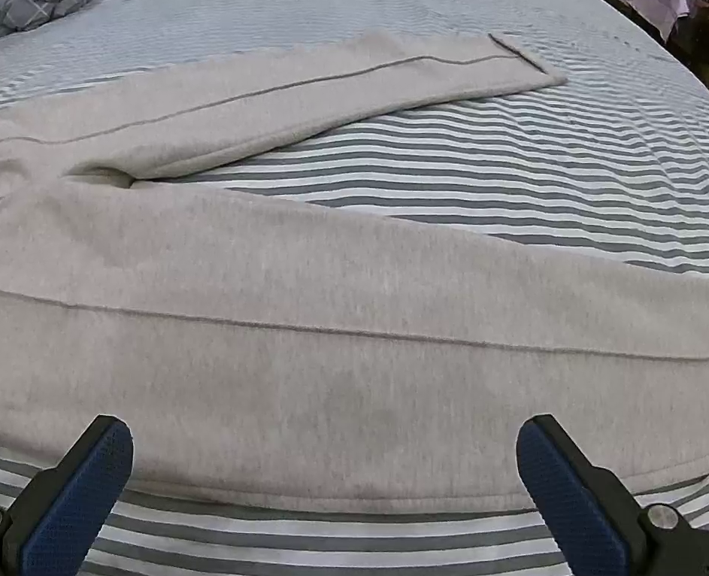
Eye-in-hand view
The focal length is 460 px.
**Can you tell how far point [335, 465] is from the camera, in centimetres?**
Roughly 24 centimetres from the viewpoint.

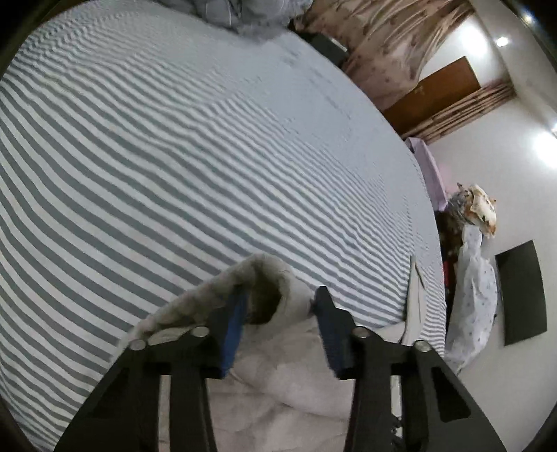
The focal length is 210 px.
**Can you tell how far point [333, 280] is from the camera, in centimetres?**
Roughly 31 centimetres from the viewpoint.

